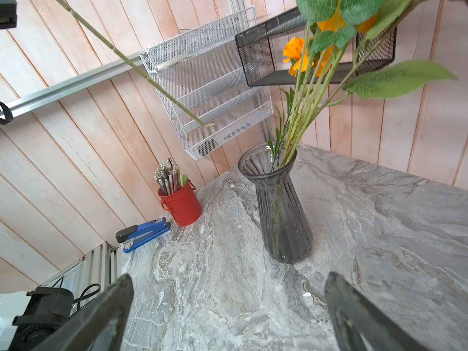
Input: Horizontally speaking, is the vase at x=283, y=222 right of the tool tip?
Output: yes
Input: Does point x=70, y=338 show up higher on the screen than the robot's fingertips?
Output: no
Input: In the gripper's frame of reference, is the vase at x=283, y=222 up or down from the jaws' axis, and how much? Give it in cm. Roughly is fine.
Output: down by 14 cm
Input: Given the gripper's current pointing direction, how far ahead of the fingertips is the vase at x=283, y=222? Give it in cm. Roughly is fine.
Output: 21 cm
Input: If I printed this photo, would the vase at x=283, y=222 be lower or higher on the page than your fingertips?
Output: higher
